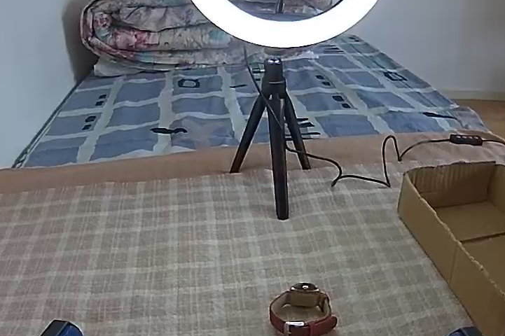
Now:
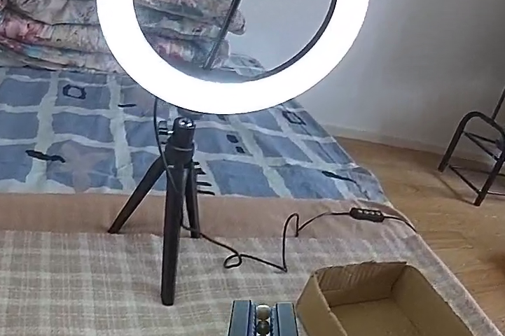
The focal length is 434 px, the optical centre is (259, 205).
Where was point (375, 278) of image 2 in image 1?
[468, 178]
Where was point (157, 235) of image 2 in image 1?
[270, 168]
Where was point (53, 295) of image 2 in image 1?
[180, 220]
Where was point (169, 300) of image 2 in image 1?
[283, 215]
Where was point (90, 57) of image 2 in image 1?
[198, 53]
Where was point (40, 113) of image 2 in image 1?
[160, 103]
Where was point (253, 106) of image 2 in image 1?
[323, 35]
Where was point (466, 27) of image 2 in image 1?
out of view
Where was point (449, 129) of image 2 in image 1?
out of view
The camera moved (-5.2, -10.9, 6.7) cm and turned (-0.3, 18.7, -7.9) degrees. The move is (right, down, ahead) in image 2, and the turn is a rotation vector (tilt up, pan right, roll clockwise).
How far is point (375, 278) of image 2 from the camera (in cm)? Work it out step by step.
In image 1: (468, 178)
Lens distortion: too large to triangulate
Depth by eye ≈ 55.5 cm
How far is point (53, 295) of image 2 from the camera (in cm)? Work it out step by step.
In image 1: (180, 220)
Lens distortion: too large to triangulate
Depth by eye ≈ 43.0 cm
